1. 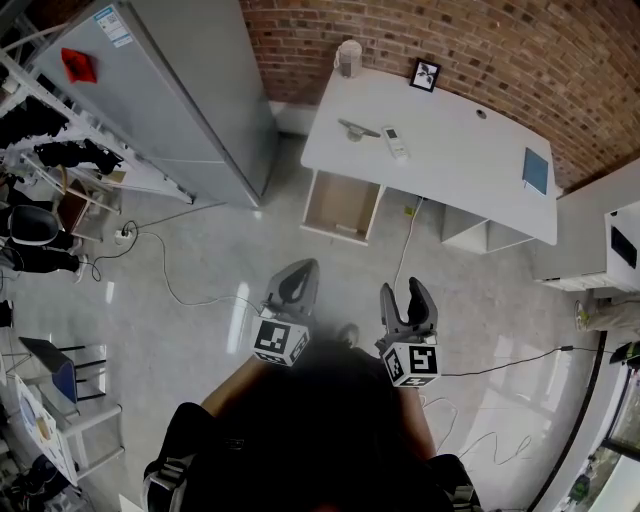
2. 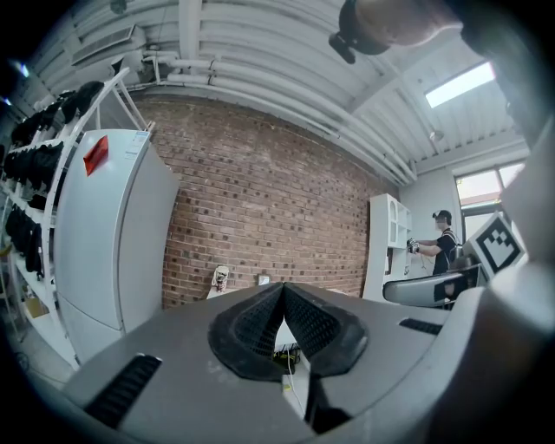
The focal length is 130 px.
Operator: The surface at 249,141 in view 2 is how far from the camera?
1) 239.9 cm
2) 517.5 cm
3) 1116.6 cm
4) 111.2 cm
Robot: 4
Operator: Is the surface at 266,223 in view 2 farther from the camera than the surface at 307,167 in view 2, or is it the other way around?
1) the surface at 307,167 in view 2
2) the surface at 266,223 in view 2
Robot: 1
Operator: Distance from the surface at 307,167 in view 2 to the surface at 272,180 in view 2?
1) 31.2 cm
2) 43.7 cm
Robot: 2
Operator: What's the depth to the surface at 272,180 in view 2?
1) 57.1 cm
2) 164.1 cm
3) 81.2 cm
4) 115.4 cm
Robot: 4
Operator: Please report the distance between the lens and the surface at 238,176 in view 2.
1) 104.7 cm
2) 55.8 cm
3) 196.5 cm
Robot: 1
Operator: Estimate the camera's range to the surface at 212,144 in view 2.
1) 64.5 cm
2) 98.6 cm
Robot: 2
